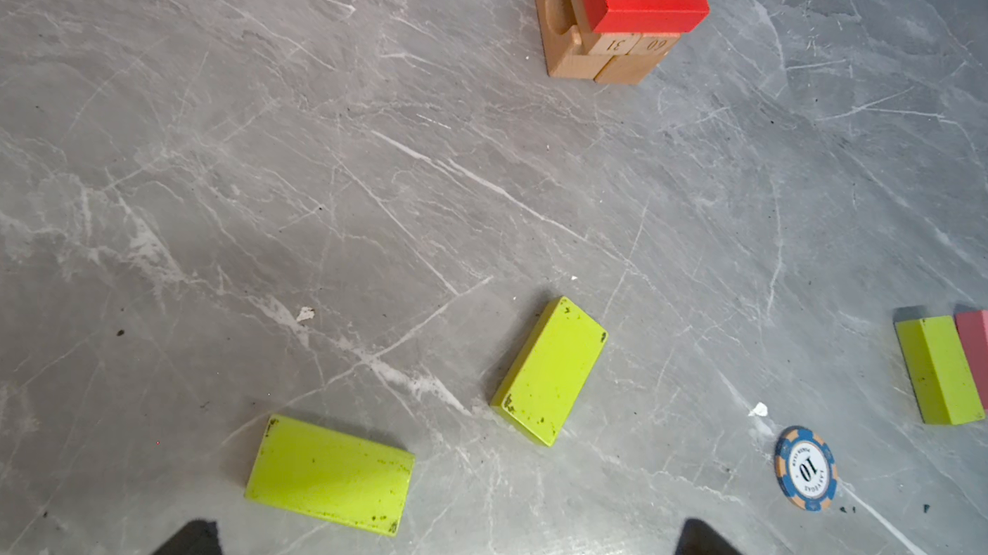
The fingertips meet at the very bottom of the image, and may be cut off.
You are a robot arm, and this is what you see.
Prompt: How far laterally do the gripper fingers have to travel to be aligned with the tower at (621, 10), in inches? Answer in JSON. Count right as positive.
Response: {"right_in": 3.3}

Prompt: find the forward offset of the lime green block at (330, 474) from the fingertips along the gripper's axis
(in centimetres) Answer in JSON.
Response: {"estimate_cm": 7.3}

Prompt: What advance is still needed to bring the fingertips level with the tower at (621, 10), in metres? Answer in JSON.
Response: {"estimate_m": 0.186}

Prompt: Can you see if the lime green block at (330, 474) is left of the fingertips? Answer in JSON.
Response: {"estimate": true}

